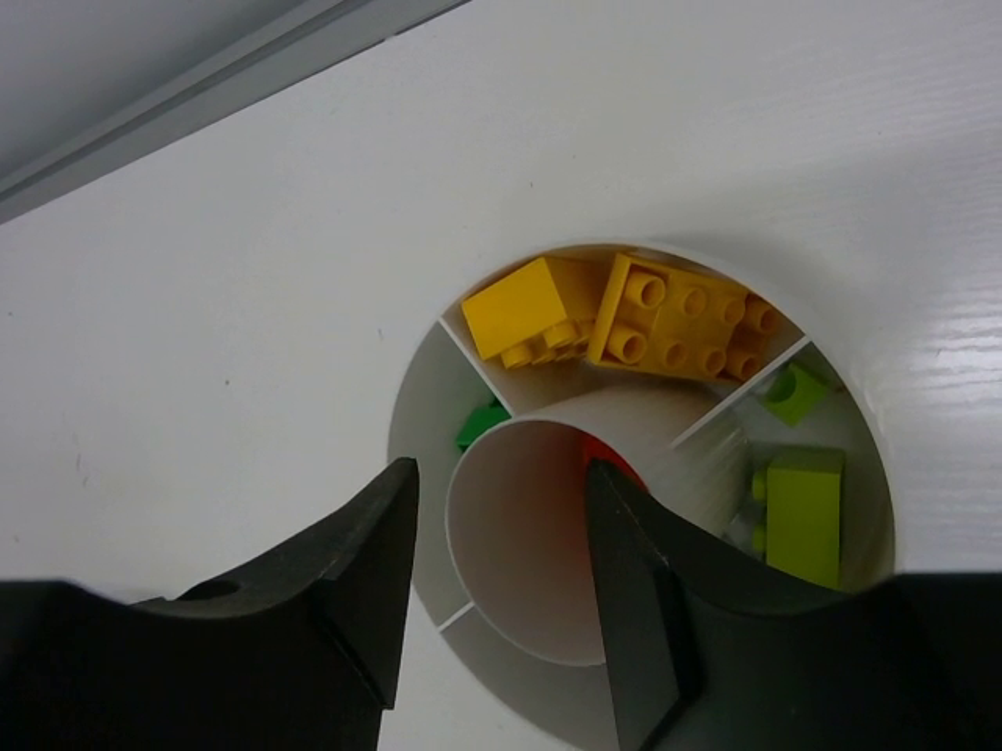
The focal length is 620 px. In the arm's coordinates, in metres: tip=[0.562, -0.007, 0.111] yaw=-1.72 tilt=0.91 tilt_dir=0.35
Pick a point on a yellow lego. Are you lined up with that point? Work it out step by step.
Yellow lego: at (534, 316)
Going straight down, the gripper lands at: (659, 412)
Gap right in the image ≈ -0.008 m
Gap up in the image ≈ 0.037 m
Image right, in the arm's axes = (cos(yaw), sin(yaw)) = (cos(-1.72), sin(-1.72)) = (-0.149, -0.989)
Image up, in the arm's axes = (-sin(yaw), cos(yaw)) = (0.989, -0.149)
Move = gap right * image right + gap up * image up = -0.008 * (-0.149, -0.989) + 0.037 * (0.989, -0.149) = (0.038, 0.002) m
Goal = tip + move = (0.562, -0.007) + (0.038, 0.002) = (0.600, -0.005) m
Length of the move = sqrt(0.038^2 + 0.002^2) = 0.038 m
Lined up (within 0.02 m)? 0.038 >= 0.02, so no
